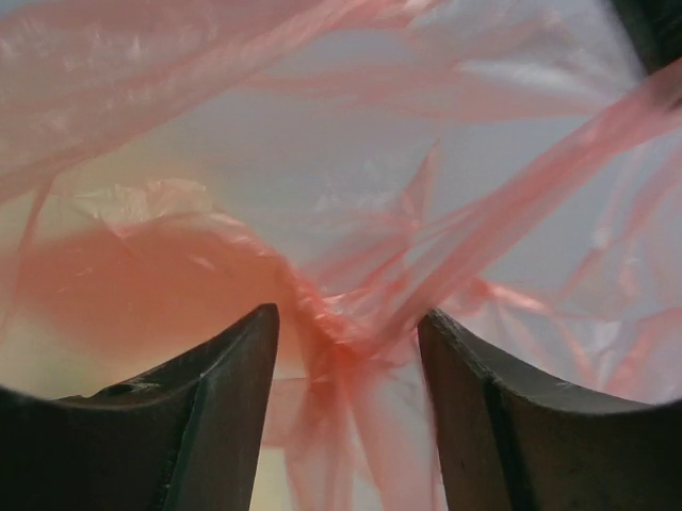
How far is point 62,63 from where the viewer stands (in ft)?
0.40

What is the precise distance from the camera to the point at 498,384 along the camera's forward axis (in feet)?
0.25

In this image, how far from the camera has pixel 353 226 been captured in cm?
13.8

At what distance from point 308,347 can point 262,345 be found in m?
0.03

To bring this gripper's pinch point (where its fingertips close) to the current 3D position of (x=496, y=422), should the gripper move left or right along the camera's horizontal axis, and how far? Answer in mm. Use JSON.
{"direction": "right", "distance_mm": 25}

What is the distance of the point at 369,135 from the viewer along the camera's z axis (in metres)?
0.14

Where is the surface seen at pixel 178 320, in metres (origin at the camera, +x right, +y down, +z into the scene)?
(-0.058, 0.020, 0.141)

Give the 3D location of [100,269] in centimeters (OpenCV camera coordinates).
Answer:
(-8.0, 0.3, 13.4)

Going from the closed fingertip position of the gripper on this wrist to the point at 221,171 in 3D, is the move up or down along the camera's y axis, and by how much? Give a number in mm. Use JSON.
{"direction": "up", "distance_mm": 48}

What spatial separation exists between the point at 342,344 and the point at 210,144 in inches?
3.18

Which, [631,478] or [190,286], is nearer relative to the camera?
[631,478]

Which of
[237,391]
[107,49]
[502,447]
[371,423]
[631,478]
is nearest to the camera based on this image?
[631,478]

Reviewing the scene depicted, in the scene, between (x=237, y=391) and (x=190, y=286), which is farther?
(x=190, y=286)

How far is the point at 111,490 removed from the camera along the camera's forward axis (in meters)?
0.05

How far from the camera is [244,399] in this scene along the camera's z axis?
100mm

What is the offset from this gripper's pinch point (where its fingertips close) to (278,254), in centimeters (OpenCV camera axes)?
(-2.2, -2.0, -0.9)

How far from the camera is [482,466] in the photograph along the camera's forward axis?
74mm

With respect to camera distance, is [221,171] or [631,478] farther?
[221,171]

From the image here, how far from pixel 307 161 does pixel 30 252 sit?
0.299 ft

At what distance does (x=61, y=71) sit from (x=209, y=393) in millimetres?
109

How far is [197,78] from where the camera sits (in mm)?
127

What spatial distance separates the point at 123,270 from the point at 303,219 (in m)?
0.06

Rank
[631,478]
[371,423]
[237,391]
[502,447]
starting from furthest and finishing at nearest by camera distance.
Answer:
[371,423]
[237,391]
[502,447]
[631,478]

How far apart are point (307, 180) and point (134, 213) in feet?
0.18

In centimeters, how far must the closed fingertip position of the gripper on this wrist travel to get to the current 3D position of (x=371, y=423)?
4.2

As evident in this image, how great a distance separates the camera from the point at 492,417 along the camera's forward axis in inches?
2.68

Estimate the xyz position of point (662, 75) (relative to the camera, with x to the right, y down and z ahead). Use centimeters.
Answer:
(8.7, -5.2, 11.5)
